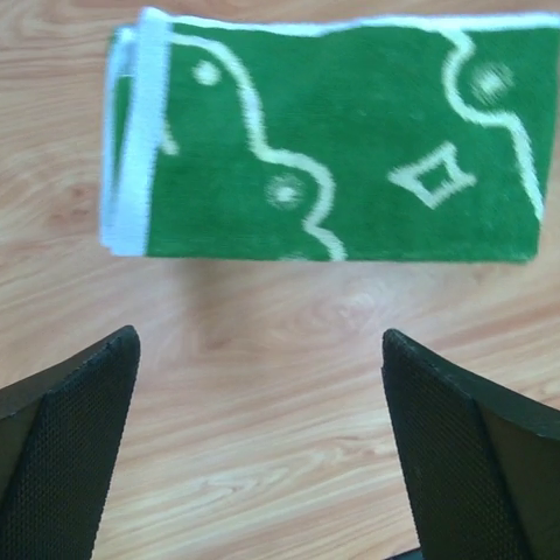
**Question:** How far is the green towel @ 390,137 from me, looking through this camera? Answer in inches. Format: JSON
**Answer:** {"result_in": 9.8}

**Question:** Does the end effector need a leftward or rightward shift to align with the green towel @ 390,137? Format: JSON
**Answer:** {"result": "right"}

